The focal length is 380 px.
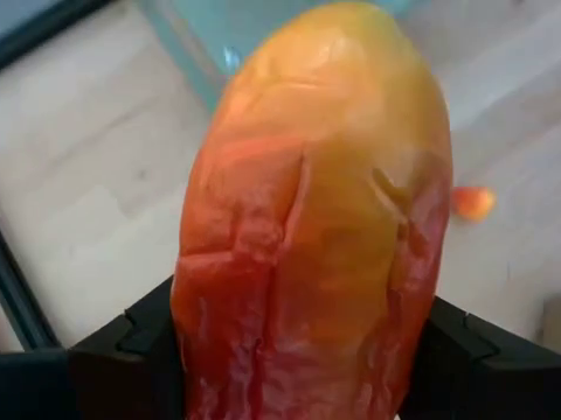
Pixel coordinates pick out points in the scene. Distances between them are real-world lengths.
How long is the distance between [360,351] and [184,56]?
37.4 cm

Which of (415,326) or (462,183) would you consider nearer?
(415,326)

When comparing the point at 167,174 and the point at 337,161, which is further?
the point at 167,174

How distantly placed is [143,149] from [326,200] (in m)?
0.34

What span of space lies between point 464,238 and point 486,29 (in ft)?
0.69

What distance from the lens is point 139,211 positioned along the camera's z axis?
1.166ft

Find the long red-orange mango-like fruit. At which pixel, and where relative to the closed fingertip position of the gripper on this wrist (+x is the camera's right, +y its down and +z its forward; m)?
(320, 222), offset (0.006, -0.018, -0.046)

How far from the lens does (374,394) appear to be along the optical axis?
7.2 centimetres

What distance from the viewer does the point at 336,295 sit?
6.5 centimetres

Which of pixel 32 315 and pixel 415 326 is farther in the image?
pixel 32 315

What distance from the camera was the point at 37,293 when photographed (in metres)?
0.34

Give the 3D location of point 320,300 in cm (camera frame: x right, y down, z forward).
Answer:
(0.7, 1.5, 6.5)

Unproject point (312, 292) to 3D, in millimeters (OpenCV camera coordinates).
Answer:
(5, 14, 65)

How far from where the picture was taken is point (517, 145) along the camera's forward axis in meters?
0.38

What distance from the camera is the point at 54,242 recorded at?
13.80 inches

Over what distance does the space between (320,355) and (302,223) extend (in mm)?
24

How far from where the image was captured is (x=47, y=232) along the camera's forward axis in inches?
13.84

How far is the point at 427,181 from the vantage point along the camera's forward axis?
70 mm
